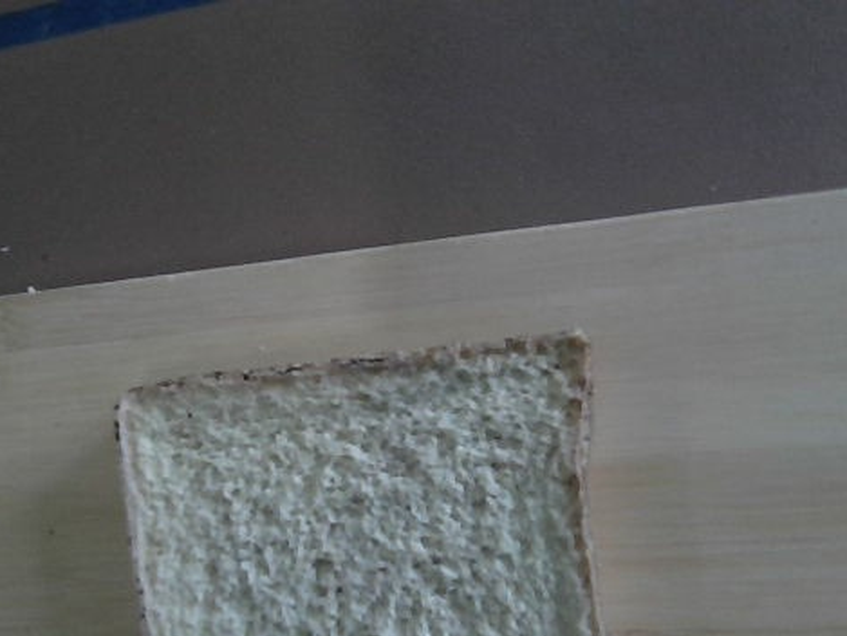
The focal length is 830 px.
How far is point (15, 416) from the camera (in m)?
0.23
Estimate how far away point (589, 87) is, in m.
0.21
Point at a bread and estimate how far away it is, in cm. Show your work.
Pixel: (362, 550)
Opposite edges: (144, 629), (593, 598)
Apparent size = √((593 − 144)² + (629 − 598)²) = 450 px
True size ≈ 10.2 cm
Depth = focal length × true size / apparent size = 830 × 10.2 / 450 = 18.8 cm
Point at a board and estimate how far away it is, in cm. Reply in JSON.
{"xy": [779, 338], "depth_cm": 18.4}
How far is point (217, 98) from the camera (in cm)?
23.0
